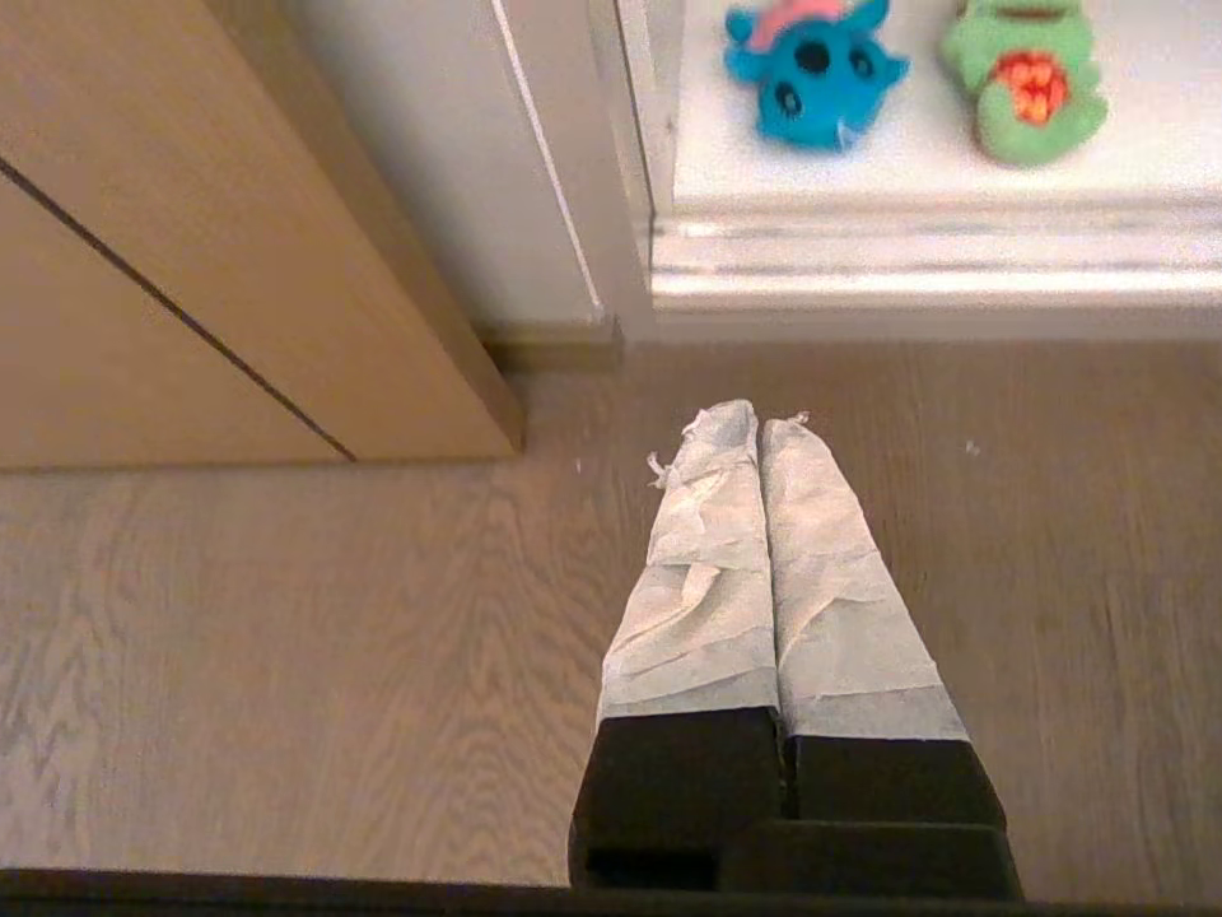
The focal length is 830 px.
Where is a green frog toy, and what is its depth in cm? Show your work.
Location: (1018, 42)
Endpoints: (967, 89), (1095, 64)
Apparent size = √((1095 − 967)² + (89 − 64)²) = 130 px
Physical size ≈ 11.7 cm
Distance from the camera = focal length × physical size ÷ apparent size = 830 × 11.7 ÷ 130 = 74.7 cm
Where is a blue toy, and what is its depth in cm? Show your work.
Location: (826, 71)
Endpoints: (746, 81), (906, 70)
Apparent size = √((906 − 746)² + (81 − 70)²) = 160 px
Physical size ≈ 15.2 cm
Distance from the camera = focal length × physical size ÷ apparent size = 830 × 15.2 ÷ 160 = 78.8 cm
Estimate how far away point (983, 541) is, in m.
0.740
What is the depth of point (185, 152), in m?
0.403
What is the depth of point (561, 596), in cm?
75.7
